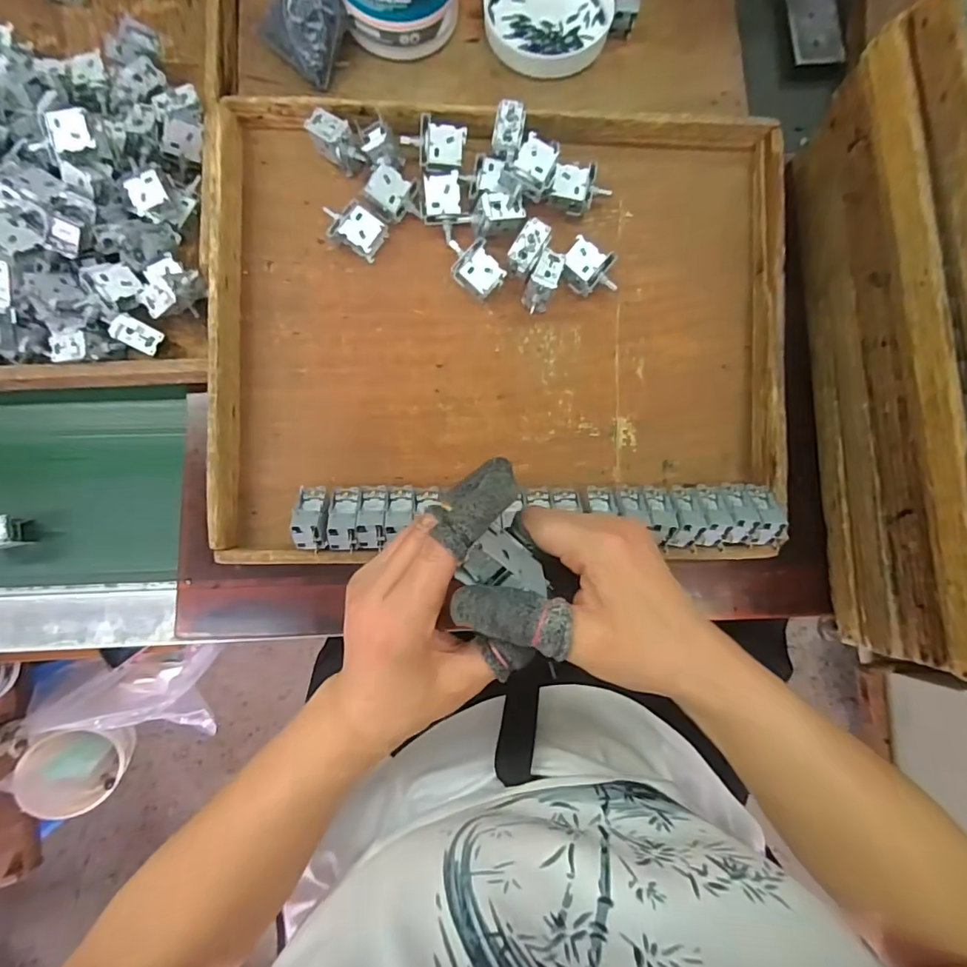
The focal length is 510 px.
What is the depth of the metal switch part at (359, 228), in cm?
45.4
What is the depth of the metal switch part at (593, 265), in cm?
46.7
